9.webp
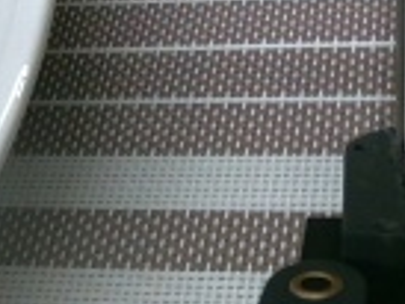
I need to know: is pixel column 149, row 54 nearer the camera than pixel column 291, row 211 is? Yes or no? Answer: no
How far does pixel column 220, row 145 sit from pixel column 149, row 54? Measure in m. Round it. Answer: 0.03
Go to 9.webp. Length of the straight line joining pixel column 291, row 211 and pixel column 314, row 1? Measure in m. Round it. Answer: 0.05
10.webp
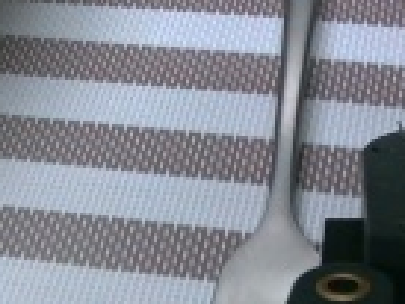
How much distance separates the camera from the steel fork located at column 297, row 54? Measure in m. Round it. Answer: 0.15
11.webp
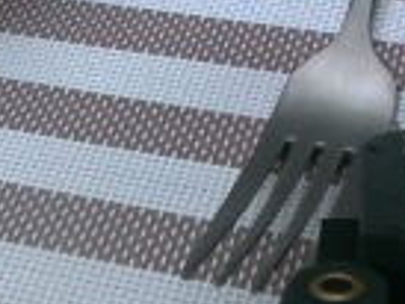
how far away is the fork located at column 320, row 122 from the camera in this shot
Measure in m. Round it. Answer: 0.13
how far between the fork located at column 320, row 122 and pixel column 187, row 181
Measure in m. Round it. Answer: 0.03
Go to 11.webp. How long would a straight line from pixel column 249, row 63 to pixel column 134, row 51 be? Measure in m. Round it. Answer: 0.03
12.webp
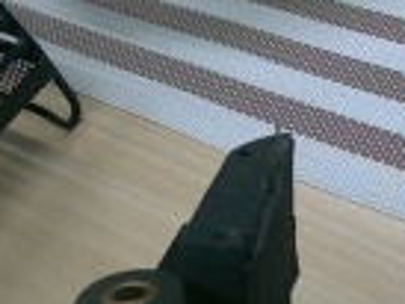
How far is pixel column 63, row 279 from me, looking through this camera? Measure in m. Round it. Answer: 0.20
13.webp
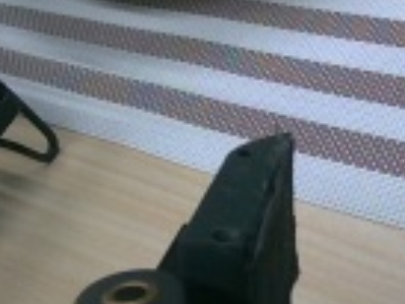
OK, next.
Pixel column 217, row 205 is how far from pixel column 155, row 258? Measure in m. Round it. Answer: 0.11
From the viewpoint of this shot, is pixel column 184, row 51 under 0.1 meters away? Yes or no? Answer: no
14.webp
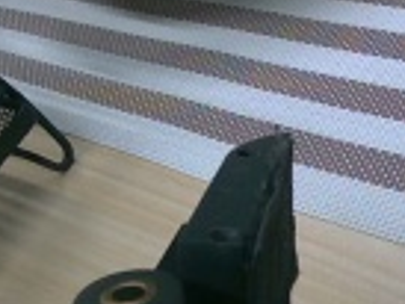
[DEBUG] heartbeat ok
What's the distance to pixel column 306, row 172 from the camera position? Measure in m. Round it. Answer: 0.19
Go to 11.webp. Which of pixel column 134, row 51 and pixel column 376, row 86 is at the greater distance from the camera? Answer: pixel column 134, row 51
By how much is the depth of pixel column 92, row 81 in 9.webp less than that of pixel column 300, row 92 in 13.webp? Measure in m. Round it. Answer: 0.06
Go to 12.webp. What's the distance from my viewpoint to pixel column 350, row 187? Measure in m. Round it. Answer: 0.18
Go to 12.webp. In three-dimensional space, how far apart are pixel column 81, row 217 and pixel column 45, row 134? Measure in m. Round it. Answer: 0.04
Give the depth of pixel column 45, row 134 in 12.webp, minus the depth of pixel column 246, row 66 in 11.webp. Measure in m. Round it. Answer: 0.09
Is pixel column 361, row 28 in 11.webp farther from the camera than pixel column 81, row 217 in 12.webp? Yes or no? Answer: no
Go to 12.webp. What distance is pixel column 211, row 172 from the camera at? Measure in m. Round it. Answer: 0.20
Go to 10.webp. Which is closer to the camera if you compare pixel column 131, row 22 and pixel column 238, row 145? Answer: pixel column 238, row 145
